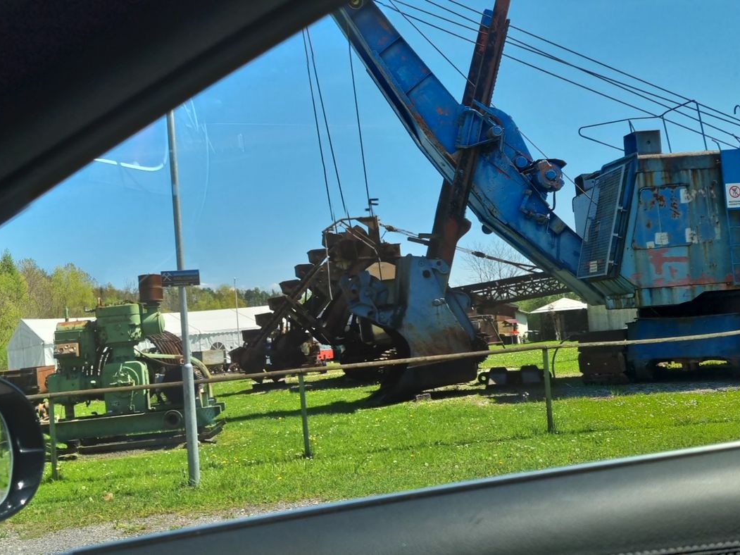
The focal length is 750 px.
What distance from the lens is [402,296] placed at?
9.97m

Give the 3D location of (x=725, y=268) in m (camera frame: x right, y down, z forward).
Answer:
(3.98, -0.10, 8.57)

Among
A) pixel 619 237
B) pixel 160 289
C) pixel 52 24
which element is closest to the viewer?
pixel 52 24

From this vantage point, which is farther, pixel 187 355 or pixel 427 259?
pixel 427 259

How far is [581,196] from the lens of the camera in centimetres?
902

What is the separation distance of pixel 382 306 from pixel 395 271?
532 millimetres

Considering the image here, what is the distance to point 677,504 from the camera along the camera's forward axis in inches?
75.8

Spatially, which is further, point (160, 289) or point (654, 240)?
point (654, 240)

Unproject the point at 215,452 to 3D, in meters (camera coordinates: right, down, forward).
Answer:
(-1.38, 1.57, 6.65)

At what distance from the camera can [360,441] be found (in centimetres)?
681

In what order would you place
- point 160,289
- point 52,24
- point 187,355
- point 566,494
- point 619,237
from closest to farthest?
point 52,24 → point 566,494 → point 160,289 → point 187,355 → point 619,237

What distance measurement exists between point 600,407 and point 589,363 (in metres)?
2.36

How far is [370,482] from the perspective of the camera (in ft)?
15.7

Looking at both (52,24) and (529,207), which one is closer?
(52,24)

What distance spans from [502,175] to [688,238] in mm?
2286

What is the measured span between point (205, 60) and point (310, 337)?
1480 cm

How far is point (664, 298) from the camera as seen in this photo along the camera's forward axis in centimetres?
893

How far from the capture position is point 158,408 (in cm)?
779

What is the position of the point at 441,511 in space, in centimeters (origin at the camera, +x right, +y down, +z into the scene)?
(18, 60, 192)

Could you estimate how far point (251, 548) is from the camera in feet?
5.88

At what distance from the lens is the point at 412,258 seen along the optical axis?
963cm

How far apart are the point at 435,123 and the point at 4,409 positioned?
6377 mm

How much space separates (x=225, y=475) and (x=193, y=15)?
5.20 meters
